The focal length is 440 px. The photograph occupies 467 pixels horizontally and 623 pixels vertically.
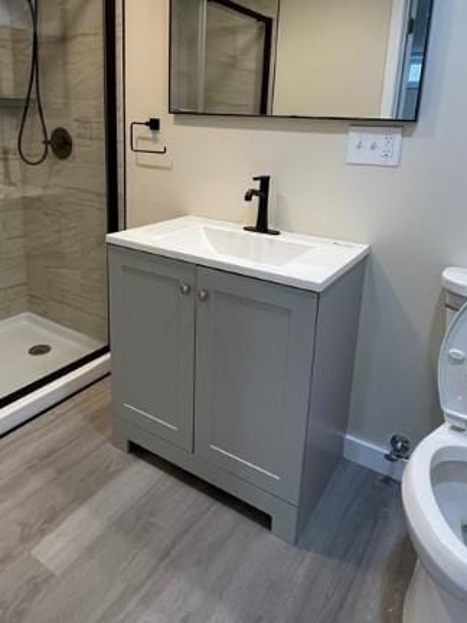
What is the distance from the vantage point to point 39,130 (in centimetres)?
231

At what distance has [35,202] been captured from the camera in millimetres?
2513

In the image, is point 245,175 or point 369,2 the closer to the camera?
point 369,2

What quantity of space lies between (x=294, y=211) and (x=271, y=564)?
3.77ft

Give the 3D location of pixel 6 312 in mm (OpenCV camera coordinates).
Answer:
(-1346, -27, 2660)

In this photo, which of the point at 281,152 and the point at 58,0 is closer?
the point at 281,152

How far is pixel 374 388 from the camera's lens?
175 cm

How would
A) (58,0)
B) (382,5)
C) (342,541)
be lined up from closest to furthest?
1. (382,5)
2. (342,541)
3. (58,0)

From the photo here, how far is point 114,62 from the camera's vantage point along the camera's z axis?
1933mm

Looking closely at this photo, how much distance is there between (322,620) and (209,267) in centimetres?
99

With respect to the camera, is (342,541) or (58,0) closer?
(342,541)

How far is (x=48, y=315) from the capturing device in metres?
2.70

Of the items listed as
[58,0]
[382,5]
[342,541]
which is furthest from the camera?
[58,0]

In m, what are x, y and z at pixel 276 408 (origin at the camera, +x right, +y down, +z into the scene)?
(0.13, 0.27, 1.40)

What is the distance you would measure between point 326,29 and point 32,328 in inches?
89.7

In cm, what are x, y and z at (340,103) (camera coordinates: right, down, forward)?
(37, -73, 143)

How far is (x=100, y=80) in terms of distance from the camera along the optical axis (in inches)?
79.0

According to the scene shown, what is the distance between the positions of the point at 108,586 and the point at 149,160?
1579mm

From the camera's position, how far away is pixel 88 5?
6.24 feet

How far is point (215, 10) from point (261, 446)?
1.61 metres

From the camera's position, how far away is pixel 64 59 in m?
2.09

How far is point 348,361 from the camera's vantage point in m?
1.66

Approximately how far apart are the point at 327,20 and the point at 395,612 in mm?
1792
